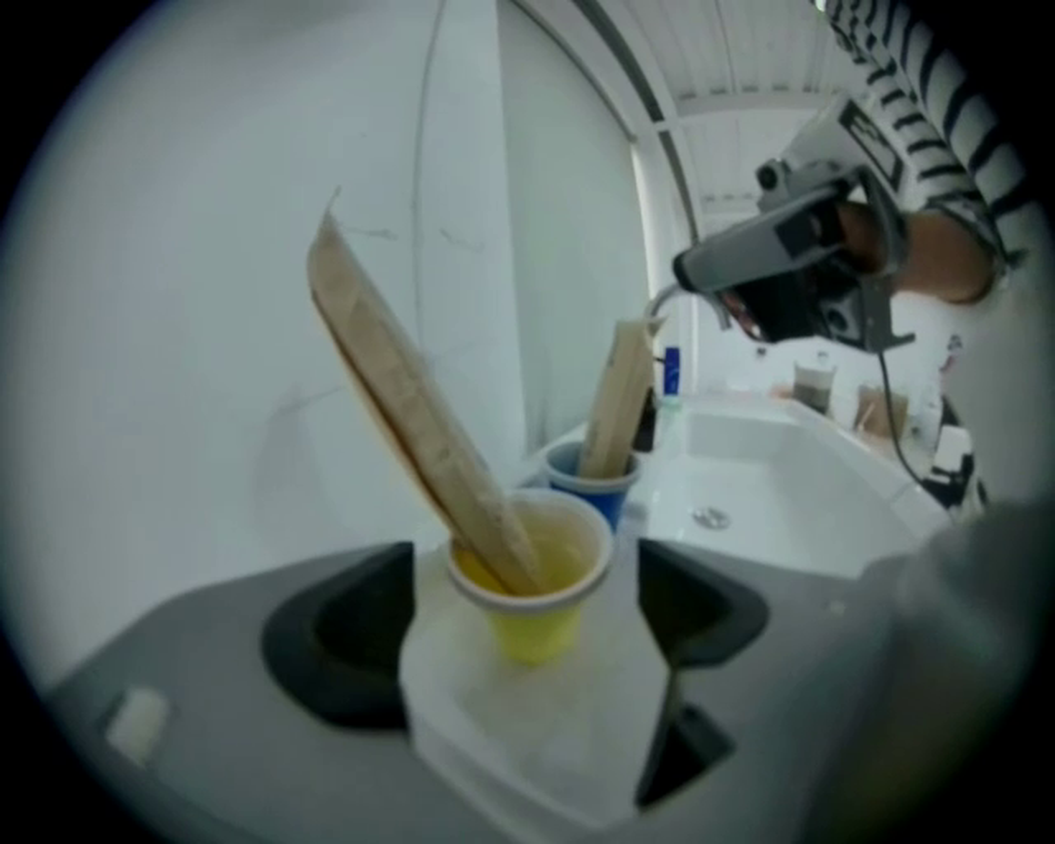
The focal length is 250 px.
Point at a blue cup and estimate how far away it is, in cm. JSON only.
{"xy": [605, 497], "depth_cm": 16.1}
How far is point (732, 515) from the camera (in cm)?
37.2
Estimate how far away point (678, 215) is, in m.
1.816
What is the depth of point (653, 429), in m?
0.322
